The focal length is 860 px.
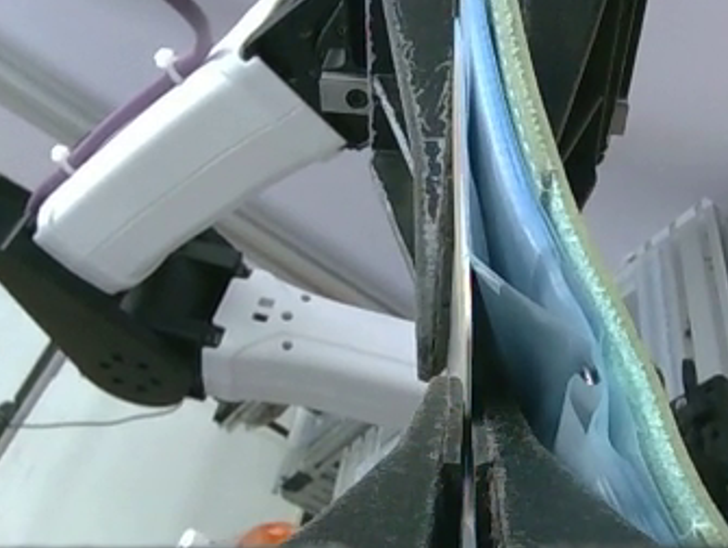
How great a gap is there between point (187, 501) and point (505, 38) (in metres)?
2.991

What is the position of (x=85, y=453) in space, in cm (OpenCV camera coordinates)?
(-89.3, 58.3, 287.7)

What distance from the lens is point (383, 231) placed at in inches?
31.26

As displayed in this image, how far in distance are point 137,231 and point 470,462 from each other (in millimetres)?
335

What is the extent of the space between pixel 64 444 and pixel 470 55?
9.684ft

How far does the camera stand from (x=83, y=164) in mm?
413

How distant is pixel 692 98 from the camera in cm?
65.2

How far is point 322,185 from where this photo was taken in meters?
0.774

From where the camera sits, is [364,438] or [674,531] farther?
[364,438]

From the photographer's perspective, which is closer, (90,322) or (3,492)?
(90,322)

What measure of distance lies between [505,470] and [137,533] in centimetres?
296.9

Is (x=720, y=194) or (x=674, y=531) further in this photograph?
(x=720, y=194)

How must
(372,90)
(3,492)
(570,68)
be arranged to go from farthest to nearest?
(3,492) → (372,90) → (570,68)

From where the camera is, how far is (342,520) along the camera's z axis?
0.084 meters

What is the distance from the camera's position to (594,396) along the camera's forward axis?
114 mm

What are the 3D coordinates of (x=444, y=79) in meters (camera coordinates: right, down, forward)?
(0.015, -0.037, 0.162)

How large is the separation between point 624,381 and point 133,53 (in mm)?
674

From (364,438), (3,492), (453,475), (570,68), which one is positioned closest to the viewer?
(453,475)

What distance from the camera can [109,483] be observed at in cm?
286.9

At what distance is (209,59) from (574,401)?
0.897 feet

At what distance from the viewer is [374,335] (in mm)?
467

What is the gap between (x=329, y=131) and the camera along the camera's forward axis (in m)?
0.355

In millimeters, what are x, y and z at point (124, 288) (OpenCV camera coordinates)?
(-118, 7, 445)
